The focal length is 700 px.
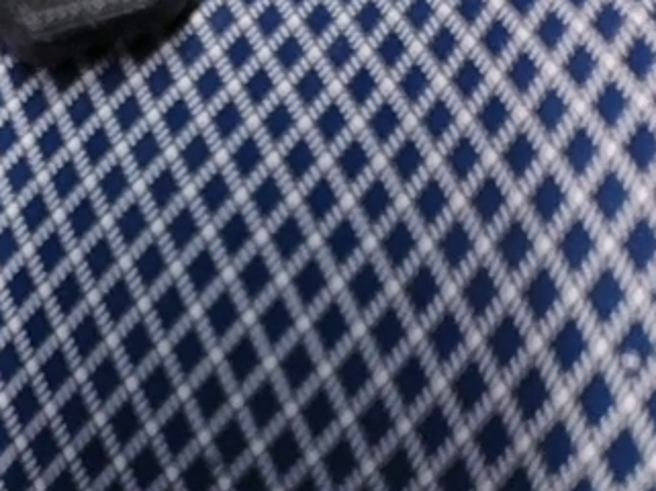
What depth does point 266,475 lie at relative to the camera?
0.046 metres

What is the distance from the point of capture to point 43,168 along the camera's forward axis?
0.183 feet

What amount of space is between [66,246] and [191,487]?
22 mm

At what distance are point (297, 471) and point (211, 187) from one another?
0.022 metres

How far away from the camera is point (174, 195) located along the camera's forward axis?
0.174 ft

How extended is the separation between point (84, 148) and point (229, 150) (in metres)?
0.013

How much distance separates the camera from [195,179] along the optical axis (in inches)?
2.08

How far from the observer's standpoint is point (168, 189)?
53mm

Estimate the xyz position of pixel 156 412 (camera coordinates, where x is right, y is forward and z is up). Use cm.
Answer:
(-1.3, 5.0, -1.2)

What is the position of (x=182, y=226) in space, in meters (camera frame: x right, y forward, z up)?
(-0.011, 0.052, 0.002)

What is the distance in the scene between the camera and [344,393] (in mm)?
46

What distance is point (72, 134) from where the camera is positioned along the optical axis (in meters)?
0.056

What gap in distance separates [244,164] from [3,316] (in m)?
0.024

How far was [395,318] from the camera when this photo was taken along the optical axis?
46 mm

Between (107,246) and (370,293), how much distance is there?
0.071ft

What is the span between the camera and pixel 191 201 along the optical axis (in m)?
0.053

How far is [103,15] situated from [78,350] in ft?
0.088

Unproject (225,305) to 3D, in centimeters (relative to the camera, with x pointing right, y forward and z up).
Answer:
(-0.7, 5.0, -0.4)
